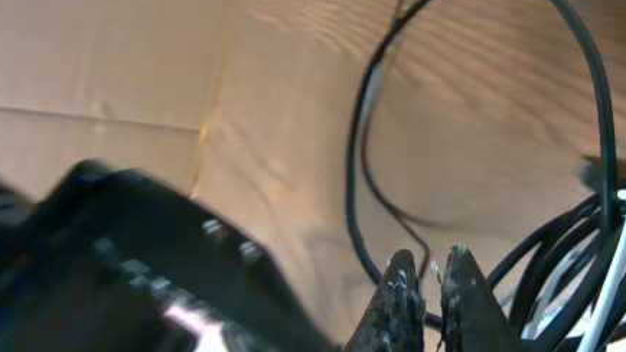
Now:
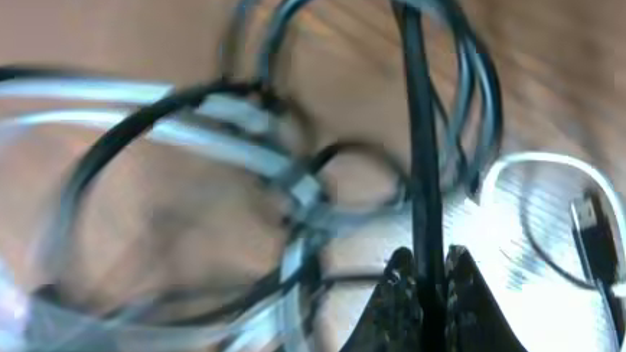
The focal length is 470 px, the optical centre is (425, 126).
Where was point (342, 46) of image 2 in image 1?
[448, 88]
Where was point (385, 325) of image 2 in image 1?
on the gripper
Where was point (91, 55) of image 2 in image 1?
[288, 113]
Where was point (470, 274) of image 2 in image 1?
on the gripper
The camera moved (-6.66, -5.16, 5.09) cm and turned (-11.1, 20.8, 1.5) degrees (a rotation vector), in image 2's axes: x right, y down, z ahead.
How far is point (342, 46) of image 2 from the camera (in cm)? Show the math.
In image 1: (448, 88)
Lens distortion: small
With the camera's turn undone = (448, 88) rotated by (11.1, -20.8, -1.5) degrees = (267, -10)
Shift in x = 267 − 342 = -75 px
Pixels from centre = 267 − 425 = -158 px
Depth = (focal length × move right − pixels from centre × move ahead) / shift = (470 × (-6.66) − (-158) × 5.09) / (-75) = (-3130.2 − (-804.22)) / (-75) = -2325.98 / (-75) = 31.0 cm
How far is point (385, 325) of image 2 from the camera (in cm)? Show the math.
In image 1: it moves with the camera, so can't triangulate
Depth by eye ≈ 6.4 cm
